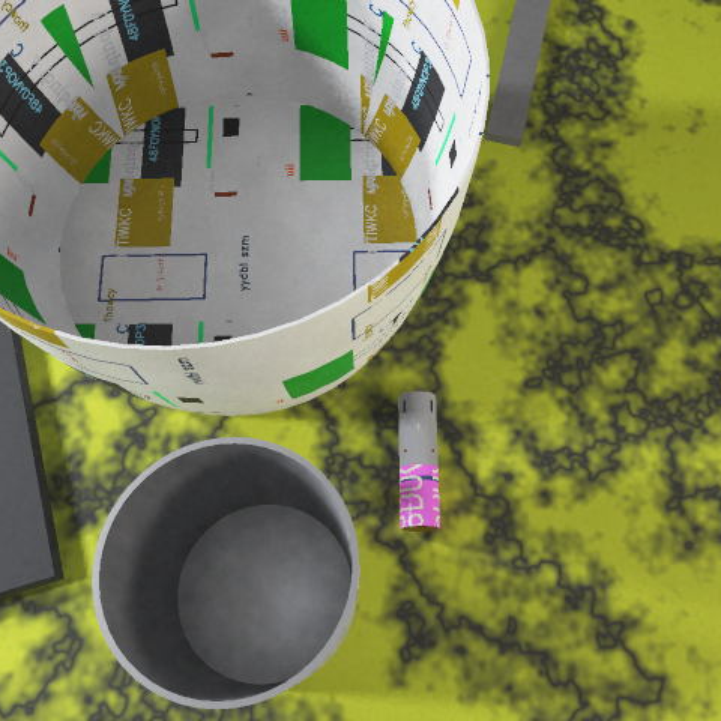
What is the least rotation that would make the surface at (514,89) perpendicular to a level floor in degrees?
90 deg

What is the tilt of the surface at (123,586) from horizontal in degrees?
89 deg

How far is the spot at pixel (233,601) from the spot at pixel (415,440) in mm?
85 mm

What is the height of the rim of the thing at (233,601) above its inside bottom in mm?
86 mm

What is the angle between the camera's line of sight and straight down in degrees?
20 deg

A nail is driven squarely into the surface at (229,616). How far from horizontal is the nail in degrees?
90 deg

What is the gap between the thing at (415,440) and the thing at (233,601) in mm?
20 mm

